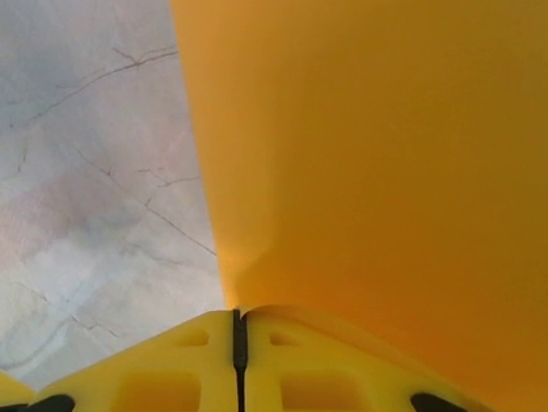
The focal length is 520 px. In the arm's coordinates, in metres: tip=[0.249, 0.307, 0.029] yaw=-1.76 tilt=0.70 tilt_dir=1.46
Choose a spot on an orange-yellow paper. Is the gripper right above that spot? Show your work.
Orange-yellow paper: pixel (414, 8)
Going straight down, the gripper lands at: (297, 282)
Error right in the image ~ 0.016 m
Error up in the image ~ 0.058 m
Image right, in the arm's axes = (cos(yaw), sin(yaw)) = (cos(-1.76), sin(-1.76)) = (-0.188, -0.982)
Image up, in the arm's axes = (-sin(yaw), cos(yaw)) = (0.982, -0.188)
Move = error right * image right + error up * image up = 0.016 * (-0.188, -0.982) + 0.058 * (0.982, -0.188) = (0.054, -0.027) m
New position = tip + move = (0.249, 0.307) + (0.054, -0.027) = (0.303, 0.280) m
Length of the move = sqrt(0.054**2 + (-0.027)**2) = 0.060 m
Lined up (within 0.02 m)? 0.060 >= 0.02, so no
